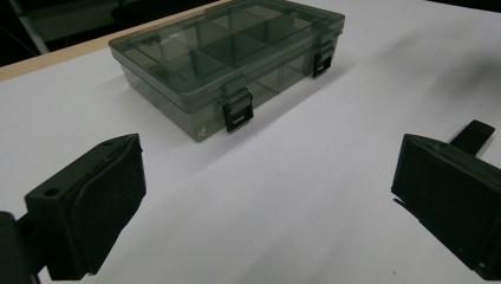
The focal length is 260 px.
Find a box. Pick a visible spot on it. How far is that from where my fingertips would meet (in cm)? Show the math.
Where the fingertips would meet: pixel (273, 146), depth ≈ 11.2 cm
Box: pixel (231, 53), depth ≈ 26.3 cm
Forward = object depth - fingertip depth = 26.3 - 11.2 = 15.1 cm
Right of the fingertips ≈ -3.0 cm
Down from the fingertips ≈ -9.2 cm
Total distance = √(forward² + right² + down²) = √(15.1² + (-3.0)² + (-9.2)²) = 17.9 cm
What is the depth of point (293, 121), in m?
0.223
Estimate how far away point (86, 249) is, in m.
0.063
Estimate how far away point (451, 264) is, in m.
0.137
